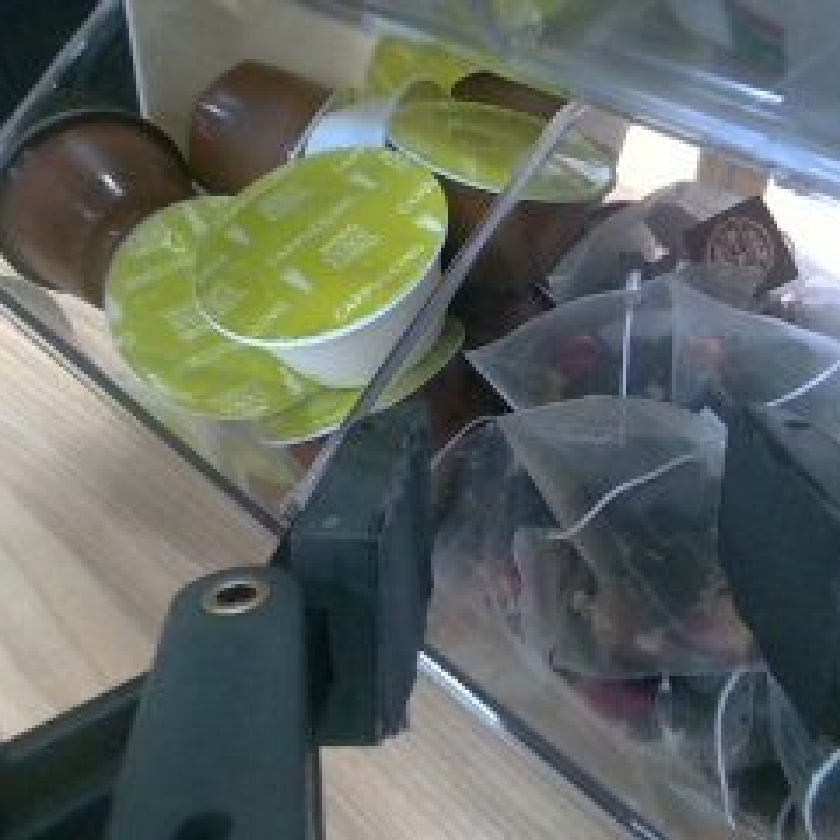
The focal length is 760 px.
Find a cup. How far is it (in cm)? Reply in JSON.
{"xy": [96, 169], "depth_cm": 18.3}
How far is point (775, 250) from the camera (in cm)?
16.1
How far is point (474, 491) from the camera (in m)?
0.154
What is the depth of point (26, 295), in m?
0.170
